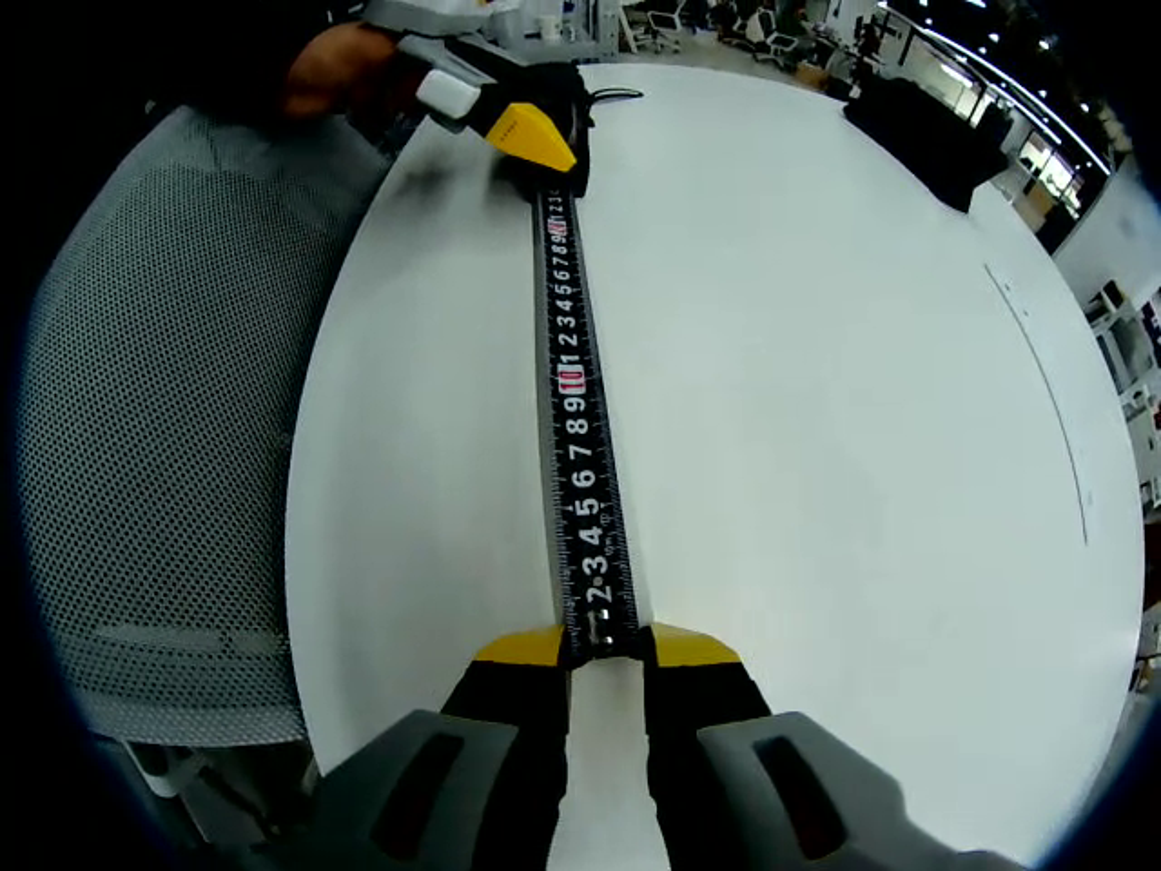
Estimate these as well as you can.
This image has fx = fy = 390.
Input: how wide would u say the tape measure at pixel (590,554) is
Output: 2.3 cm
